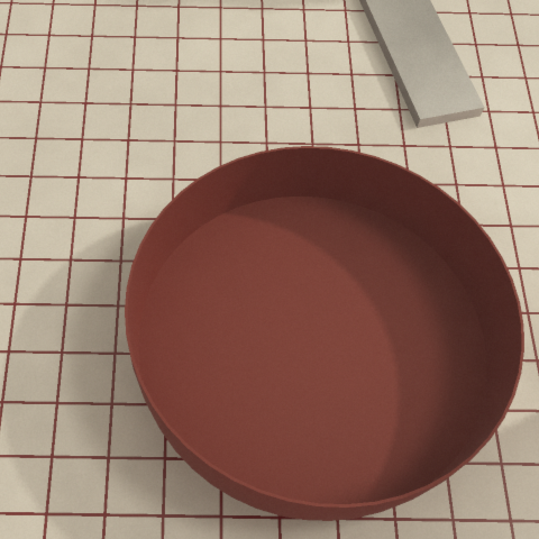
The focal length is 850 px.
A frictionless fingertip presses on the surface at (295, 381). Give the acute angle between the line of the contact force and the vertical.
0°

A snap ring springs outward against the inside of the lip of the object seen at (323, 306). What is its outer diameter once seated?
142 millimeters

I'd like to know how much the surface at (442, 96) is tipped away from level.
0°

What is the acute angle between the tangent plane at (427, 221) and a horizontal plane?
84°

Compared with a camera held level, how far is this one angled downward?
61°

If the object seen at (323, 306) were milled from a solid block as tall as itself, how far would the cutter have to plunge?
31 millimeters

